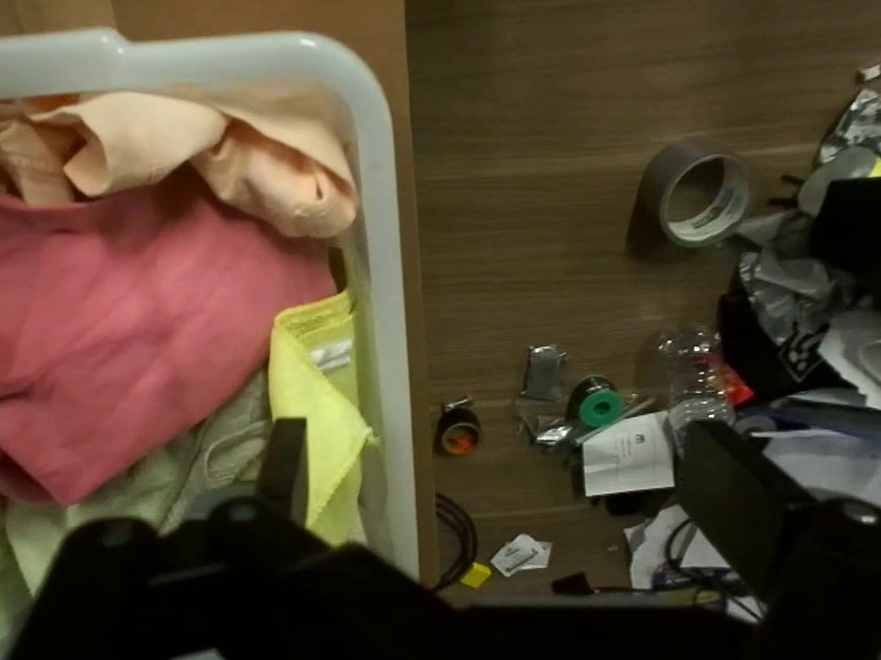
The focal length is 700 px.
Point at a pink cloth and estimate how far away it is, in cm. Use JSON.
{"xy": [101, 341], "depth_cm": 29.1}
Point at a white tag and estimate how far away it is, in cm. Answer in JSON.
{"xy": [521, 549], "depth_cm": 90.4}
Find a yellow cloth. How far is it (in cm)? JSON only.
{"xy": [313, 394], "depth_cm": 31.5}
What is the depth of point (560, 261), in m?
0.70
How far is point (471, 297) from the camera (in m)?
0.71
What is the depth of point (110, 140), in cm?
23.0
